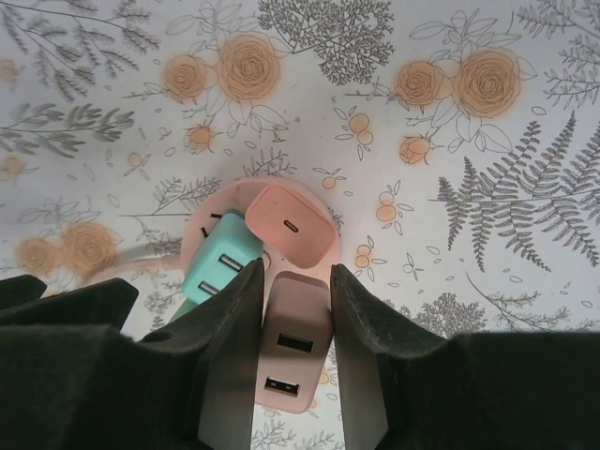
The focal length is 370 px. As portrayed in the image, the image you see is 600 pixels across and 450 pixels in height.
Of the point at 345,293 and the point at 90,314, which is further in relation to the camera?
the point at 90,314

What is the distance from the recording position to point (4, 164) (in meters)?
0.258

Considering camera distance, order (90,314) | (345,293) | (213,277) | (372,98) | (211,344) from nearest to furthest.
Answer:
(211,344) < (345,293) < (90,314) < (213,277) < (372,98)

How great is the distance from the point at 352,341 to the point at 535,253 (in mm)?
225

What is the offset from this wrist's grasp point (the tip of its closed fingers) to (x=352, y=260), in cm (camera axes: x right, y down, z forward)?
(3.7, 0.6, 10.5)

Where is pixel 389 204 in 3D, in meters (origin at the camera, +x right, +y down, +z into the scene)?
(0.058, -0.012, 0.244)

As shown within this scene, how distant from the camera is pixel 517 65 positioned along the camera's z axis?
0.220 m

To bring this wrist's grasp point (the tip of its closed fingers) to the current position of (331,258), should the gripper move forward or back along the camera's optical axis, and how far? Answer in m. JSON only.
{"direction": "forward", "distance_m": 0.097}

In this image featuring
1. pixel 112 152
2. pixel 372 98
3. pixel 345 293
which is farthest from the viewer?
pixel 112 152

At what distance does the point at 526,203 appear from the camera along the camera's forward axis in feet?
0.778

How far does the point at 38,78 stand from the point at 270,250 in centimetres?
19.3

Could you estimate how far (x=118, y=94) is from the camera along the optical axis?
9.50 inches

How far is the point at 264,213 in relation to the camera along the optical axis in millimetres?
174

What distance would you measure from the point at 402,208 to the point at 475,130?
2.59 inches

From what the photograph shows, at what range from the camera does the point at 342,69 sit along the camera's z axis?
228 millimetres

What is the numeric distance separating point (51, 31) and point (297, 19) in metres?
0.160

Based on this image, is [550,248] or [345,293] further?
[550,248]

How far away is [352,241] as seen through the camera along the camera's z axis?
25.1cm

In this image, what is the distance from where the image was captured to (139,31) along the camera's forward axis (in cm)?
23.2

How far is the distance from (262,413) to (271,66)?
25.5 cm

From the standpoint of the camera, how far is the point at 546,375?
0.104ft

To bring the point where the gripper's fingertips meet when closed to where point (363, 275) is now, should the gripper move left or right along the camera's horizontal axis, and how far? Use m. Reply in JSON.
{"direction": "right", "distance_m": 0.044}

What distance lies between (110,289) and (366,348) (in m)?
0.133

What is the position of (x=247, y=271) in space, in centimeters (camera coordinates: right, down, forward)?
(-1.9, 1.7, 13.1)

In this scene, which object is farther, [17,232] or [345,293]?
[17,232]

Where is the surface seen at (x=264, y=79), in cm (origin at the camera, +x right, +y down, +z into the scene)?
(-2.3, -9.1, 23.2)

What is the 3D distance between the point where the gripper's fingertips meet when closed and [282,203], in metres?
0.038
